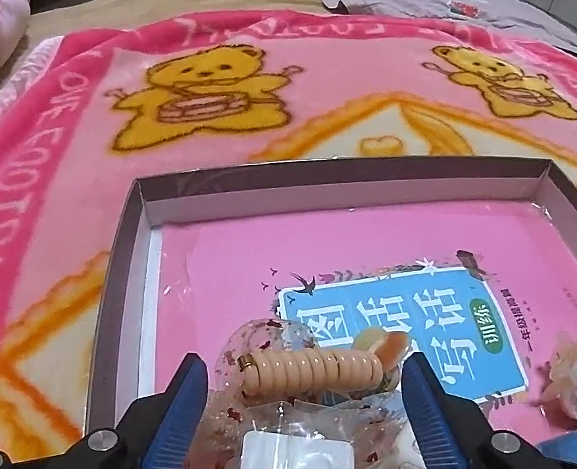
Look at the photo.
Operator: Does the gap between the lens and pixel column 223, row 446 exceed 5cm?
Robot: Yes.
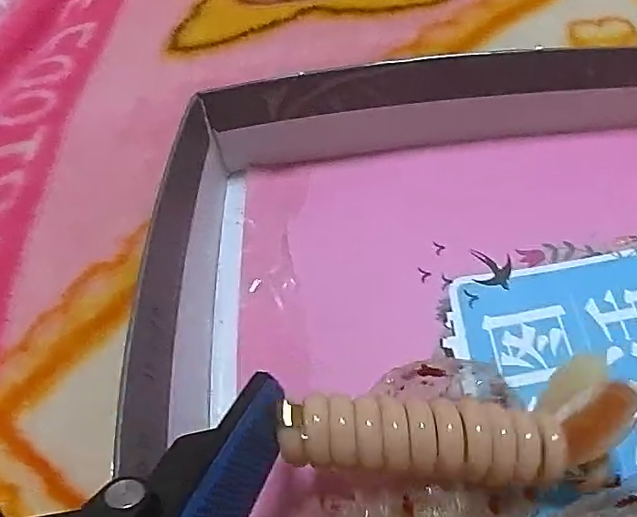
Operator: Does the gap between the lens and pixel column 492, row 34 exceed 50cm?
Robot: No.
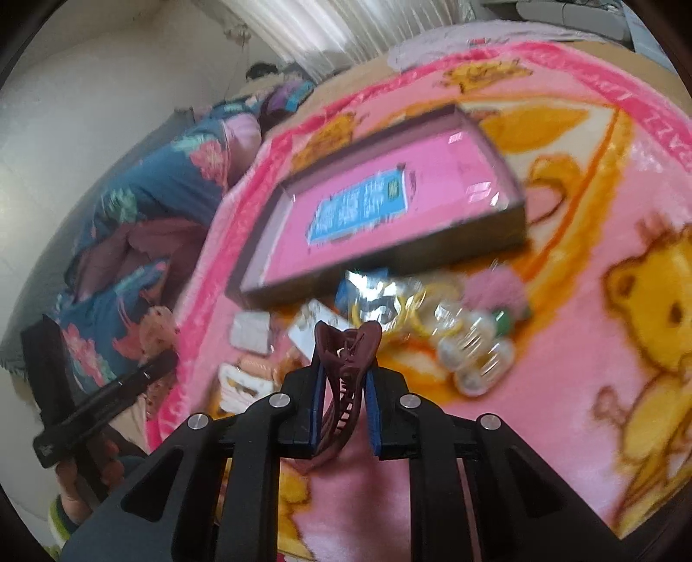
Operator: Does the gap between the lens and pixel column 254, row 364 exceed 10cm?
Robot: Yes.
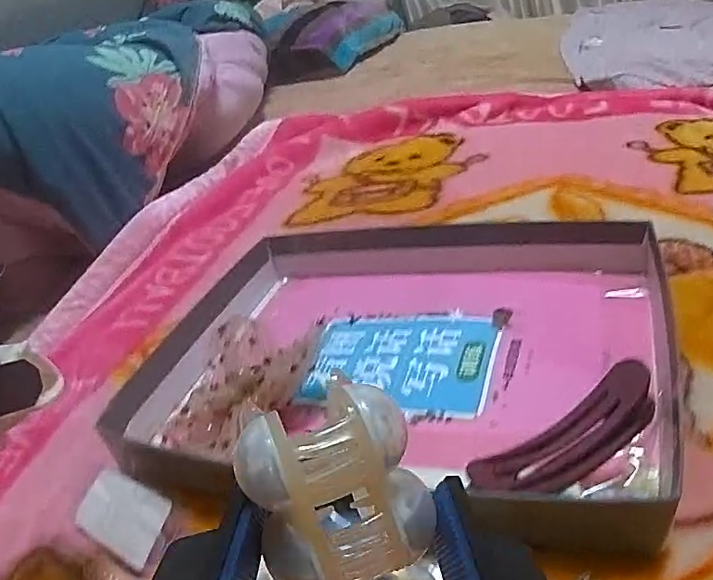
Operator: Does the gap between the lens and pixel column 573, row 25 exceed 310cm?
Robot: No.
